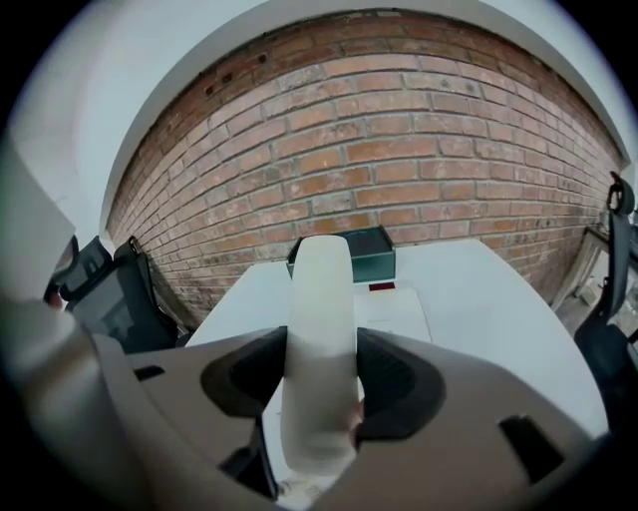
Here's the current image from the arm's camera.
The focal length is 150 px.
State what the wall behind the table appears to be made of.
Reddish-brown brick
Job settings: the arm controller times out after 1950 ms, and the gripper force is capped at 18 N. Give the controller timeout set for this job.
The controller timeout is 1950 ms.
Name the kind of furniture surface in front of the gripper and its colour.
It is a white tabletop.
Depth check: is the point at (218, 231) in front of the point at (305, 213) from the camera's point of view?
nope
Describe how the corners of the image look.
Dark, with fisheye vignetting
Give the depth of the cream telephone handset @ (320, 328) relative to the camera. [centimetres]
8.7
